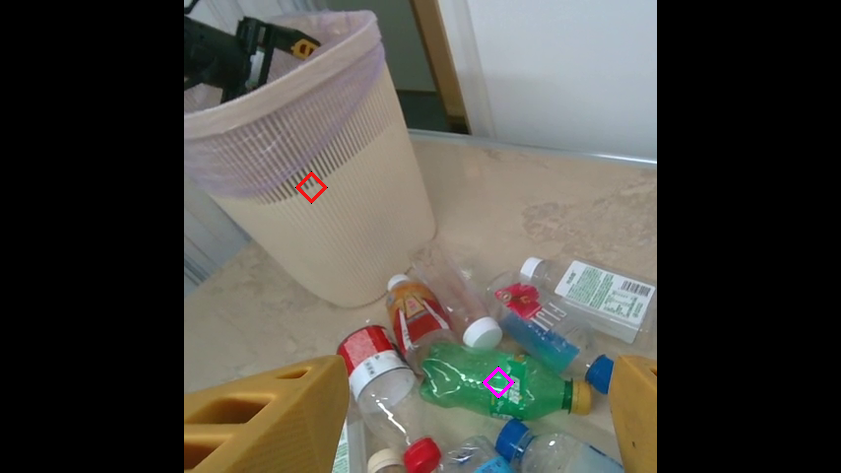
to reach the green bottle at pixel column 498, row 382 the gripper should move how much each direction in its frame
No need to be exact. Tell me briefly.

Move the gripper 2 centimetres right, 21 centimetres down and 19 centimetres forward.

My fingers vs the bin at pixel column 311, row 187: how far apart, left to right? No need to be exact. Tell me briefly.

Best guess: 17 centimetres left.

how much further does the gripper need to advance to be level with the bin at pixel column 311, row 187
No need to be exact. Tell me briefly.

Roughly 30 centimetres ahead of the tips.

